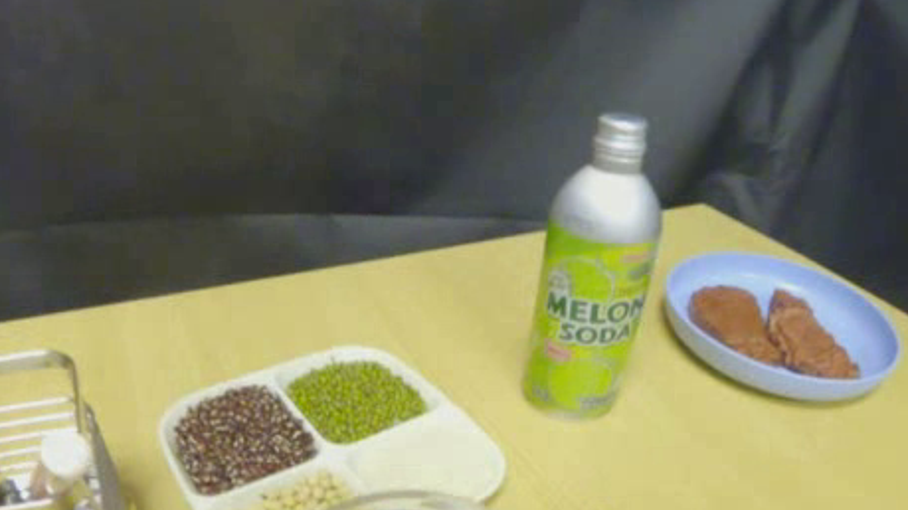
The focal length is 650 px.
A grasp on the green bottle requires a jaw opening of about 0.055 metres.
